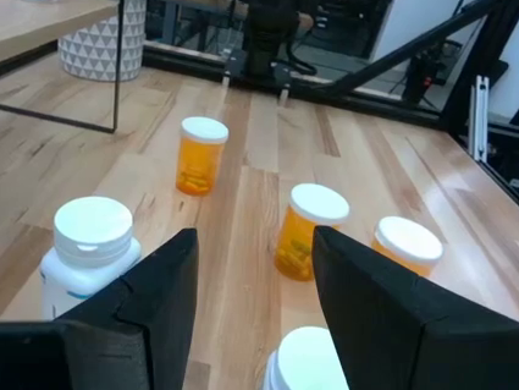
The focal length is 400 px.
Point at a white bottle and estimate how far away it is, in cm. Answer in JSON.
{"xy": [94, 253], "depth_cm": 19.1}
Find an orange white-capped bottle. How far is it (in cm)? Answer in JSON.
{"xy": [205, 133], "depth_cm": 36.3}
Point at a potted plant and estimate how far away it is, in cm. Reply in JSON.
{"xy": [86, 45], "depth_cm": 58.3}
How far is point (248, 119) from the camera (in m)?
0.589
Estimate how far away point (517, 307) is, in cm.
34.0
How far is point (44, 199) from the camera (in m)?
0.345
